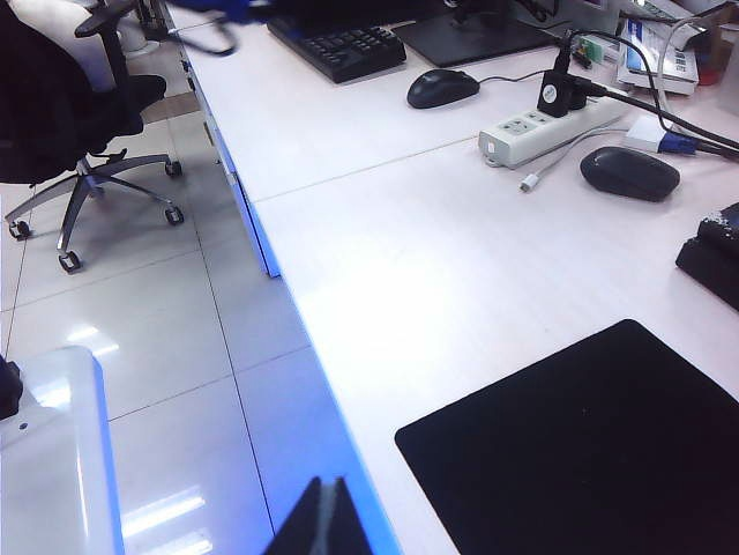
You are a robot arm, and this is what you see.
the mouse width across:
5.0cm
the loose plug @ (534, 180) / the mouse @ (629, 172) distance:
9.5cm
